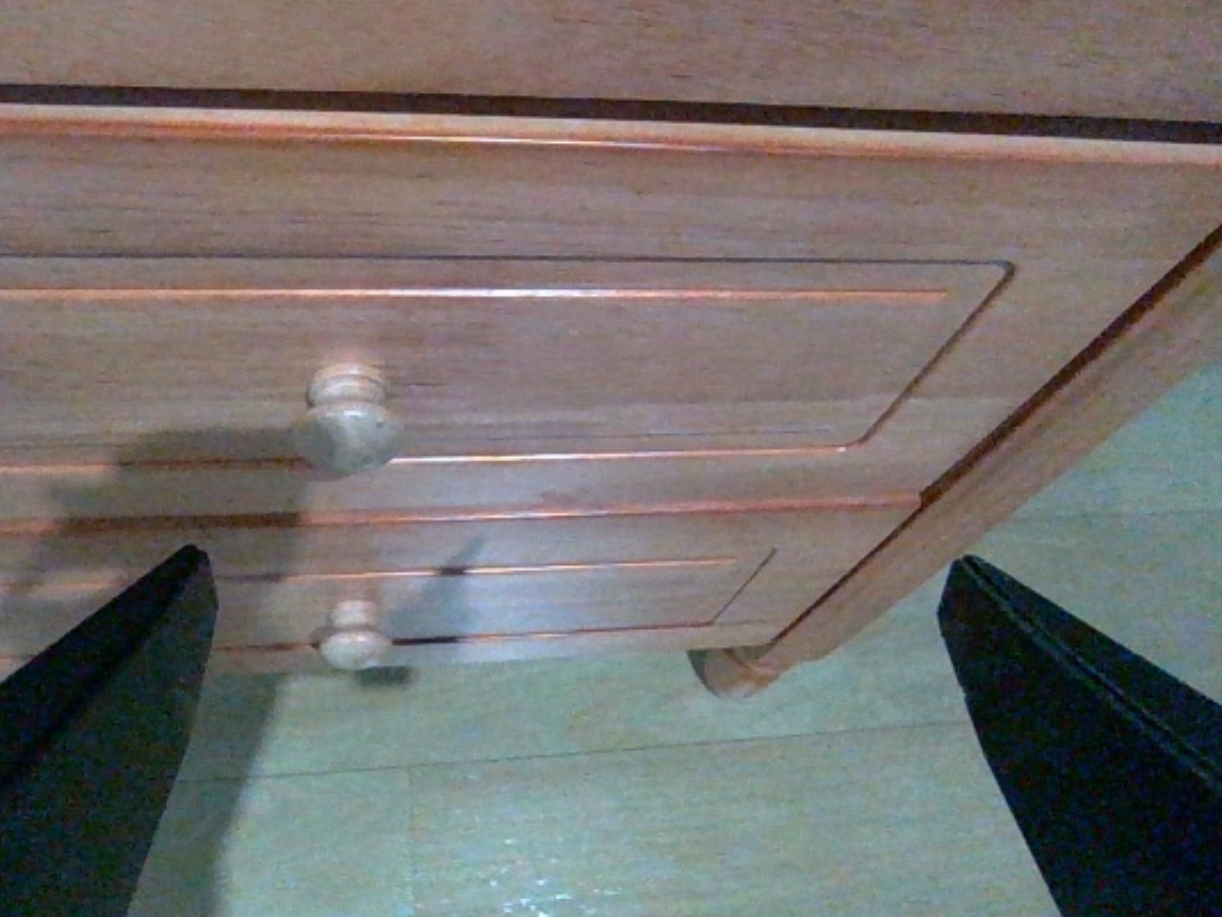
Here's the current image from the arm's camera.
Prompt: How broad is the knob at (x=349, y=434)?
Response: Approximately 2.1 cm.

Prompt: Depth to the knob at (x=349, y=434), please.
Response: Approximately 19.2 cm.

